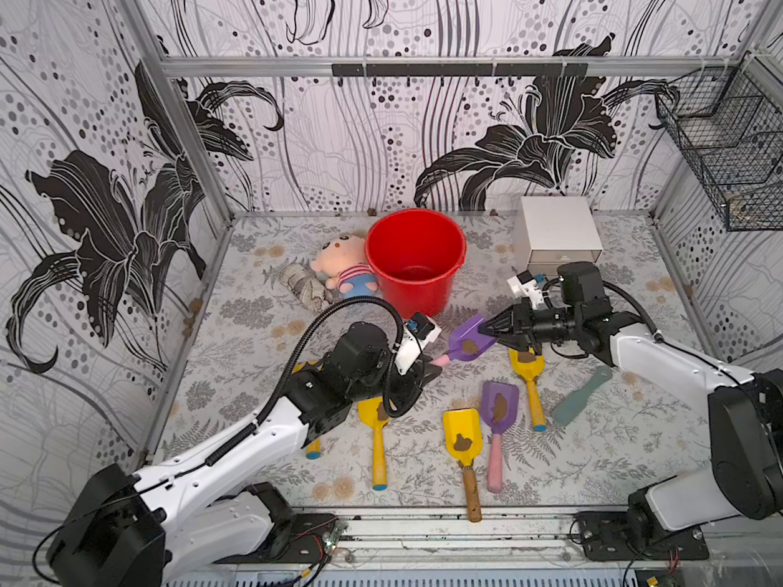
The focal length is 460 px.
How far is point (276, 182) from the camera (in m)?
1.192
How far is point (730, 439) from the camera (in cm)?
45.3
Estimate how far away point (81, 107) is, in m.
0.740
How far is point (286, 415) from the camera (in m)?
0.548
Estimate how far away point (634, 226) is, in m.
1.213
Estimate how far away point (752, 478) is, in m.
0.439
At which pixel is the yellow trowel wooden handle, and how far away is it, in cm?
(462, 429), 85.9 cm
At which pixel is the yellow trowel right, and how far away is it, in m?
(530, 371), 0.941 m
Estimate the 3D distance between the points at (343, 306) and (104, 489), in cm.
30.4
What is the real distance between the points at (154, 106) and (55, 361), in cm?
53.7
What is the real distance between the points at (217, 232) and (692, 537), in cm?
123.8
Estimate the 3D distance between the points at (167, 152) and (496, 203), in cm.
80.8
